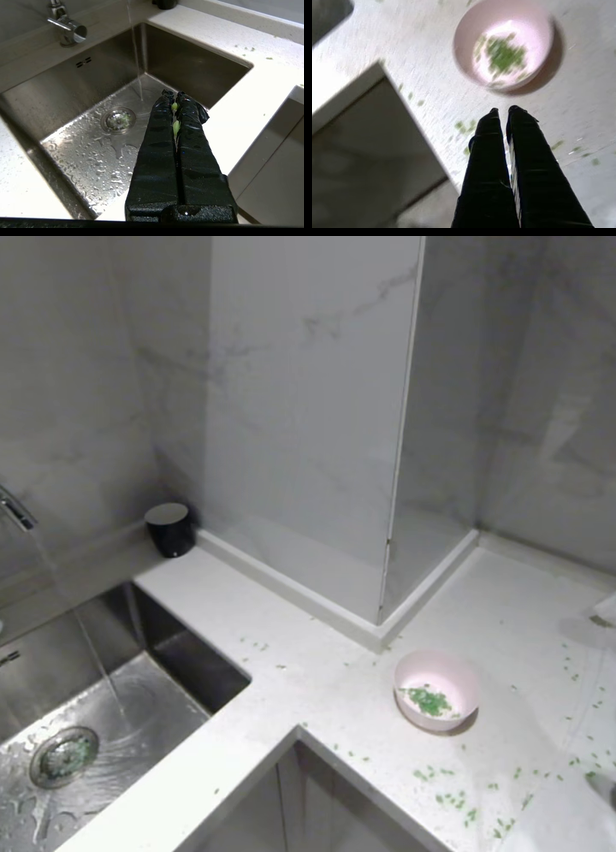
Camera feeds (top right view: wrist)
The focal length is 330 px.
Input: Camera distance of pixel (x=597, y=167)? Roughly is fine. Write numbers in words.
Output: Thirty-five centimetres.
Input: how far between pixel (x=391, y=66) and the bowl at (x=504, y=39)
Roughly is fine. Write numbers in words.
Output: Seventeen centimetres.
Input: Report the depth value at pixel (x=526, y=2). Roughly is fine. Write numbers in words.
Output: Thirty-nine centimetres.
Input: distance from camera to pixel (x=499, y=13)? Roughly is fine. Write numbers in words.
Output: Forty-two centimetres.
Input: What's the depth to the bowl at (x=504, y=39)? Roughly is fine. Write numbers in words.
Output: Forty-two centimetres.
